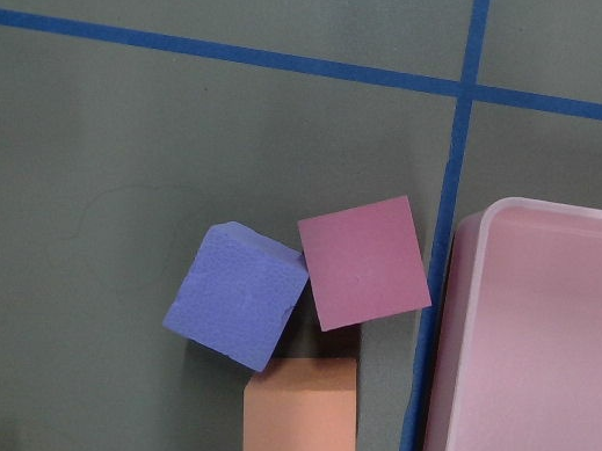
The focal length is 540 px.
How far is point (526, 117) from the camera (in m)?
0.339
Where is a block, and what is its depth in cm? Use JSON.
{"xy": [244, 283], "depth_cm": 28.5}
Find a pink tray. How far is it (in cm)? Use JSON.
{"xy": [578, 364], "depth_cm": 33.8}
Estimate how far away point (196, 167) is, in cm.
34.3
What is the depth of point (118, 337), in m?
0.345
